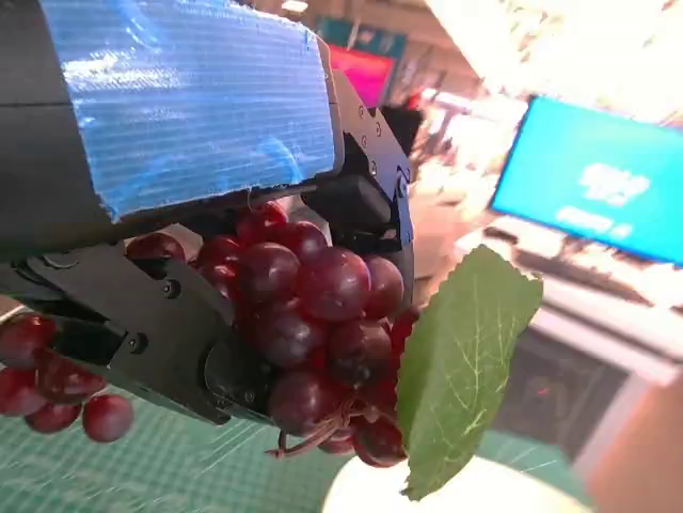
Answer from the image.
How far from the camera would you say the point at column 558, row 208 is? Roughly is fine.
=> 48 inches
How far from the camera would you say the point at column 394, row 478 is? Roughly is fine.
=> 12 inches
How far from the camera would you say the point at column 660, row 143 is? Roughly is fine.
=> 44 inches
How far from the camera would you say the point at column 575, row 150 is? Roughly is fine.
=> 47 inches
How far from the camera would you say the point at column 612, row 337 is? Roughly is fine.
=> 44 inches
